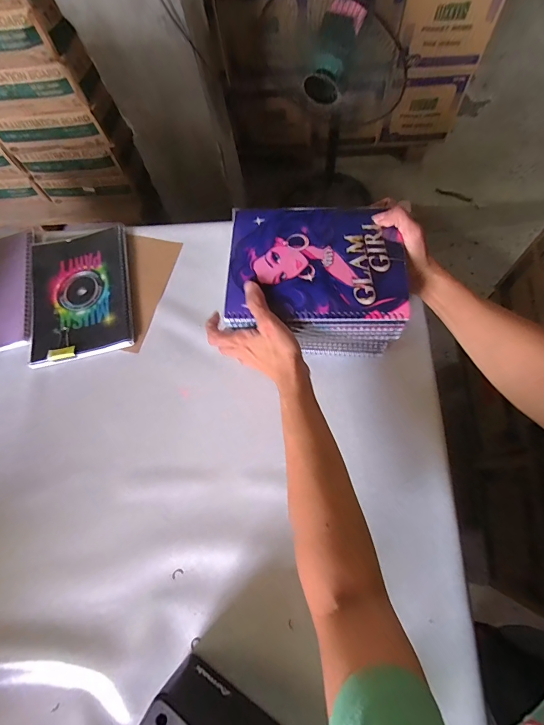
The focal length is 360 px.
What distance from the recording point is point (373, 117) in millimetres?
1314

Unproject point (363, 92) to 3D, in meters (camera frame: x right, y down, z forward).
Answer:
(0.297, -0.880, 1.168)

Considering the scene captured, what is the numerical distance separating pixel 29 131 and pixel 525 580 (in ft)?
6.139

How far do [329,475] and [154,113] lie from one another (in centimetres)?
109.5

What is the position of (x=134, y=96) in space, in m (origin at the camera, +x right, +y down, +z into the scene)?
(-0.362, -0.701, 0.945)

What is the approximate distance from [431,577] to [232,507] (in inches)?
9.19

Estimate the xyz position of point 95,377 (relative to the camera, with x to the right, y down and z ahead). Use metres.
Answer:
(-0.251, 0.021, 0.509)

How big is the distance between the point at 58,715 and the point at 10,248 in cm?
63.5

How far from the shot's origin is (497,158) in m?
1.542

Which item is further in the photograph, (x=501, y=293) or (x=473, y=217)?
(x=473, y=217)

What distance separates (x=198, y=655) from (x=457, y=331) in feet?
1.468

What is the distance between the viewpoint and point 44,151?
4.070 ft

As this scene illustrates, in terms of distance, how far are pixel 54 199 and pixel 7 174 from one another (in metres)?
0.164

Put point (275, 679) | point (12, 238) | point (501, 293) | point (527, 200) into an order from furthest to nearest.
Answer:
1. point (527, 200)
2. point (501, 293)
3. point (12, 238)
4. point (275, 679)

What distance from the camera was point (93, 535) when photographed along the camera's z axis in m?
0.447

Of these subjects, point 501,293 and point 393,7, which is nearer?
point 501,293

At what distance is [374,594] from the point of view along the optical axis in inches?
10.67

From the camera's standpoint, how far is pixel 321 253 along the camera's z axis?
40.6 centimetres

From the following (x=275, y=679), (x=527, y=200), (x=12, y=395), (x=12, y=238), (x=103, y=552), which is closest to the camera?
(x=275, y=679)

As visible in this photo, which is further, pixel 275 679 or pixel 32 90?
pixel 32 90

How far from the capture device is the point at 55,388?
1.668 ft

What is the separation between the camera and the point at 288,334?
0.375m

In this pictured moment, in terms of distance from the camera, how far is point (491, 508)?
97.0 centimetres
